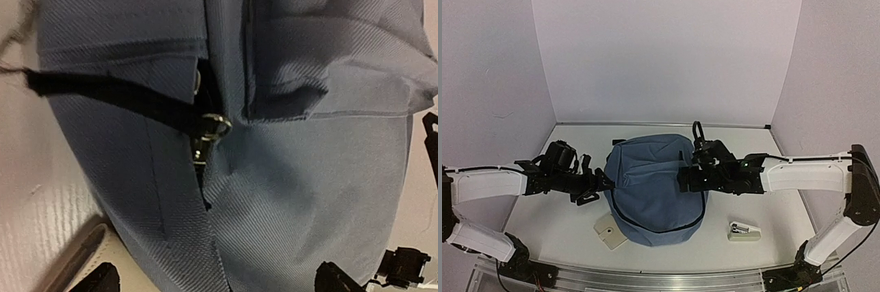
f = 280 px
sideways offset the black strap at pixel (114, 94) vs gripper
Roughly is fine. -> Left by 4 centimetres
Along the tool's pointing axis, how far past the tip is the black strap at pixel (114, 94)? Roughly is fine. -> 4 centimetres
